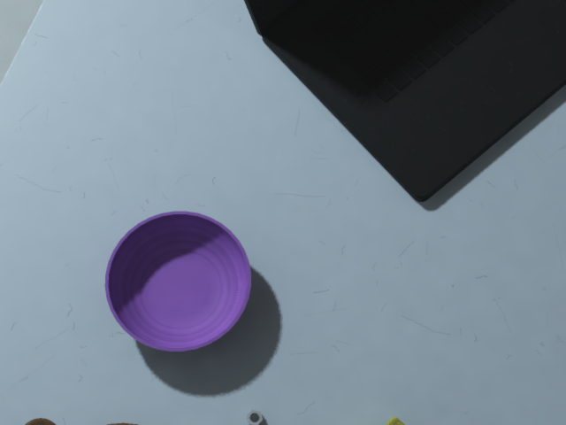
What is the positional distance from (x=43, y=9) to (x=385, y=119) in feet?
1.195

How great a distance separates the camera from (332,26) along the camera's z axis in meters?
1.159

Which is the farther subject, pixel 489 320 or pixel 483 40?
pixel 483 40

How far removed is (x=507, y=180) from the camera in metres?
1.118

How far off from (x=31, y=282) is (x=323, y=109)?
32.5cm

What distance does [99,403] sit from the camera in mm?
1043

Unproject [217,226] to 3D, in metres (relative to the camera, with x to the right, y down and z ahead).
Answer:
(-0.060, 0.013, 1.067)

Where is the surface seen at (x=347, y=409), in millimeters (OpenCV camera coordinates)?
(57, 176, 1042)

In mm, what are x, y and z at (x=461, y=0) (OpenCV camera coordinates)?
(179, -213, 1170)

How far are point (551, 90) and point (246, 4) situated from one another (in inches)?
12.17

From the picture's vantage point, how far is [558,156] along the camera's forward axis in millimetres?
1126

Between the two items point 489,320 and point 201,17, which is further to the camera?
point 201,17

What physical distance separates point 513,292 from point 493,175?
0.384ft

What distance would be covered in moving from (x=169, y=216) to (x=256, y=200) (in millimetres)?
90

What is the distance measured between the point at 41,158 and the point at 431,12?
411mm

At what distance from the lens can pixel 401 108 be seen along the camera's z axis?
113.0 centimetres

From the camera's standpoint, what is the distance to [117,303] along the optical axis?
3.449 ft

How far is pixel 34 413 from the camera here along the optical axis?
3.410ft

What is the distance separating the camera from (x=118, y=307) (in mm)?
1050

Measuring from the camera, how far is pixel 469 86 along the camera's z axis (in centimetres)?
113.8
